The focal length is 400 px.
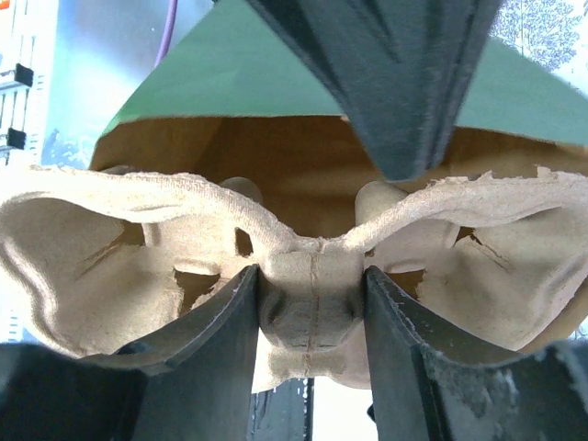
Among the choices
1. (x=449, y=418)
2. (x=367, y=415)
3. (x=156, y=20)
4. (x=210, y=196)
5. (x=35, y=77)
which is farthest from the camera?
(x=35, y=77)

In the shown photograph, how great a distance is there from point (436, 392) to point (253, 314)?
6.7 centimetres

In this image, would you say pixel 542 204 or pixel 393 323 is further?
pixel 542 204

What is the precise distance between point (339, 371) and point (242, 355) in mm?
73

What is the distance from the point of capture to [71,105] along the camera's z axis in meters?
0.633

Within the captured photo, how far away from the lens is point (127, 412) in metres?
0.047

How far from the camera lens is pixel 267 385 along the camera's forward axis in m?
0.157

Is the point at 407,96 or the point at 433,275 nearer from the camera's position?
the point at 407,96

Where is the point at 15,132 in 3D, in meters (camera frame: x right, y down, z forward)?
(-0.450, -0.142, 0.662)

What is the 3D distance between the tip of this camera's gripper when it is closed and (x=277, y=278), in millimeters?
29

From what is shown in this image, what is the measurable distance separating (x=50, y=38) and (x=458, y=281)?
761 mm

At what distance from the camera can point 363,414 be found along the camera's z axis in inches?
15.79

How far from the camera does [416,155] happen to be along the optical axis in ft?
0.329

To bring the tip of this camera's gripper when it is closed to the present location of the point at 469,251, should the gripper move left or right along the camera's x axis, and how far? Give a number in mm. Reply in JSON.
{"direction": "right", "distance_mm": 67}

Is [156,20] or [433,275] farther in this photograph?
[156,20]

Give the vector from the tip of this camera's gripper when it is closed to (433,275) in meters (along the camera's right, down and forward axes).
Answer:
(0.055, 0.004, 0.024)

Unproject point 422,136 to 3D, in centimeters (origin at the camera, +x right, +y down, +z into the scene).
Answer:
(3.1, -2.0, 9.4)

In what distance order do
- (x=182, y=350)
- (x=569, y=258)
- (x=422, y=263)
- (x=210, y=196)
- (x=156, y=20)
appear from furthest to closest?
(x=156, y=20) → (x=422, y=263) → (x=569, y=258) → (x=210, y=196) → (x=182, y=350)

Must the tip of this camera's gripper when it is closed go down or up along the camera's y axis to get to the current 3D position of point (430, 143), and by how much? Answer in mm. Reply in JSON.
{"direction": "up", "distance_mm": 39}

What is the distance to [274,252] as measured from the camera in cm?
11.6

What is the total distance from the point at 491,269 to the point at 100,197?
14.8cm

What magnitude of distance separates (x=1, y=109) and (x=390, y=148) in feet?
2.656

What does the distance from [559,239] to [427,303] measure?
6.1 cm

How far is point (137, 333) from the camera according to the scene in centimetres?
17.0

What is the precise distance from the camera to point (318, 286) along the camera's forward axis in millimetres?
124

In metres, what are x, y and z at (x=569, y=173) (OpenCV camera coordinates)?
(0.082, -0.014, 0.114)

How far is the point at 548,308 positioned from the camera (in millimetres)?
151
